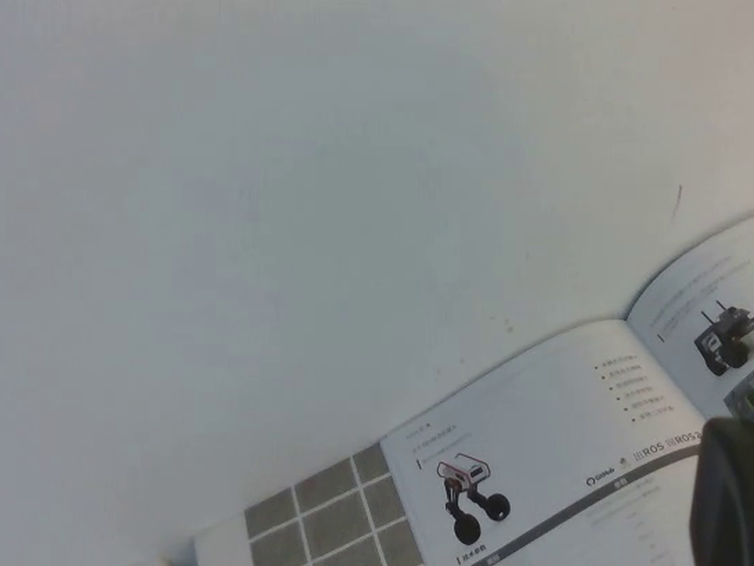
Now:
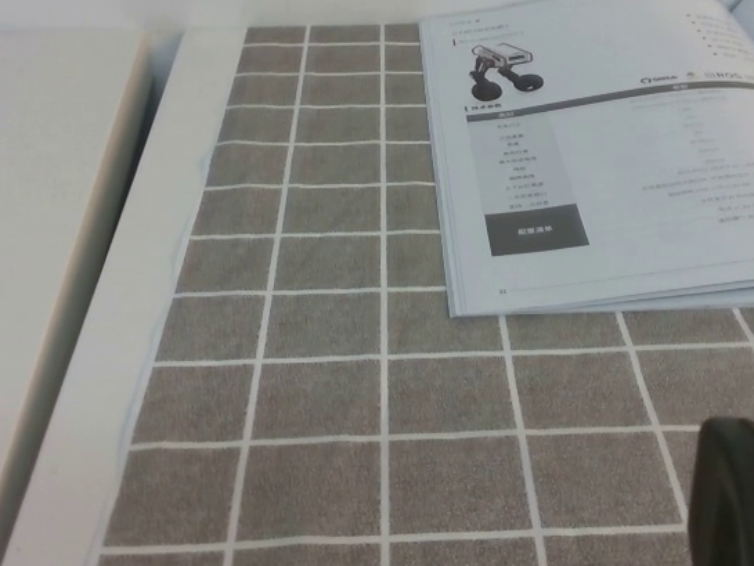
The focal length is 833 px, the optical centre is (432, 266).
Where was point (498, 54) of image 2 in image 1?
[460, 471]
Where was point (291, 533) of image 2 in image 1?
out of view
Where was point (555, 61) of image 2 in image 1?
[509, 470]
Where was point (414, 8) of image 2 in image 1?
[373, 431]
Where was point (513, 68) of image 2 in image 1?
[479, 488]
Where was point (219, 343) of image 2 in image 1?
out of view
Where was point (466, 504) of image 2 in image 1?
out of view
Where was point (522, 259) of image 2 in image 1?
out of view
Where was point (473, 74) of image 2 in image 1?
[449, 506]
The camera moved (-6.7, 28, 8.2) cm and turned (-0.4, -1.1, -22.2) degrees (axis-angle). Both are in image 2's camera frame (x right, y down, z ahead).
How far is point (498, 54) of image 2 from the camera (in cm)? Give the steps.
In image 1: (460, 471)
Lens distortion: small
With the camera's turn undone = (460, 471) rotated by (0.4, 1.1, 22.2) degrees = (397, 463)
Parallax in y = 463 - 54 = 409 px
Pixels from centre = 463 - 266 = 197 px
Depth = (focal length * move down - pixels from centre * move ahead) / parallax = (833 * 28 - 197 * 8.2) / 409 = (23324 - 1615.4) / 409 = 21708.6 / 409 = 53.1 cm
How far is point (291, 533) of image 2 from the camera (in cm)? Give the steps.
In image 1: out of view, so can't triangulate
Estimated depth: about 27.1 cm
